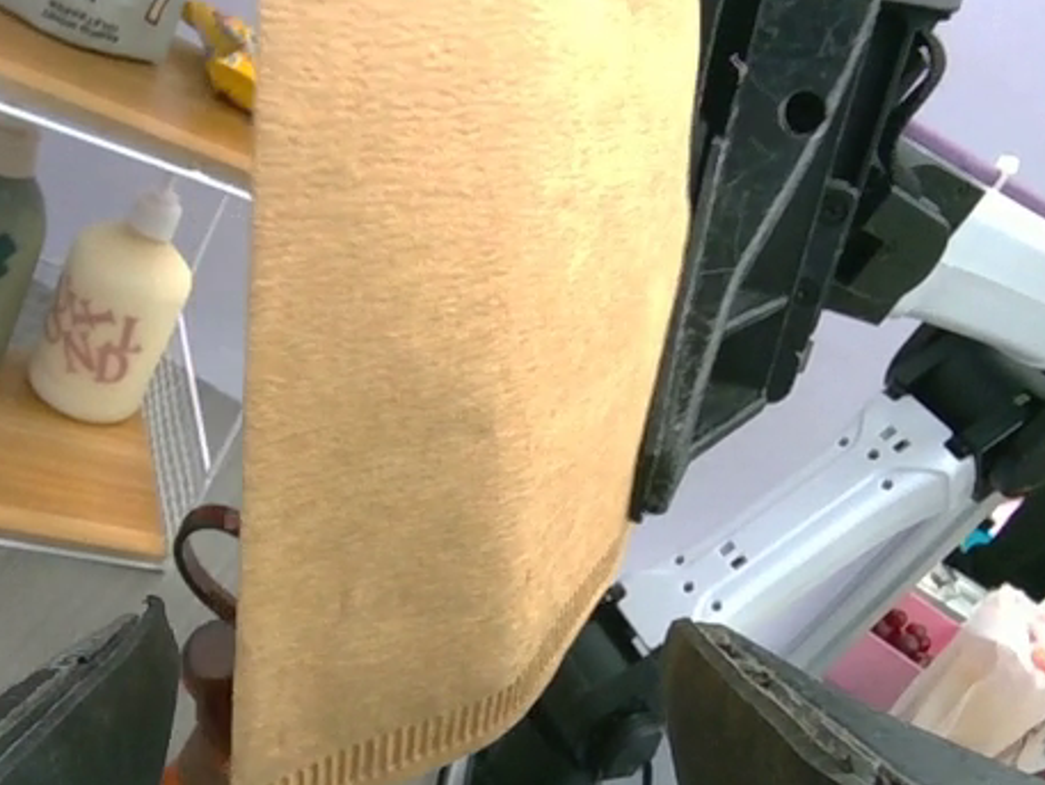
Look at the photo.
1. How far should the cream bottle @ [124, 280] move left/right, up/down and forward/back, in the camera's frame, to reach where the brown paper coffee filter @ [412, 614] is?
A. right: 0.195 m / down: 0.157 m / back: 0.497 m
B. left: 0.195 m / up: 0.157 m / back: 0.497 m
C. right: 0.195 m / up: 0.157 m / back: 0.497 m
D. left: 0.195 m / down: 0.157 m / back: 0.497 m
A
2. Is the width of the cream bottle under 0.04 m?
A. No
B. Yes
A
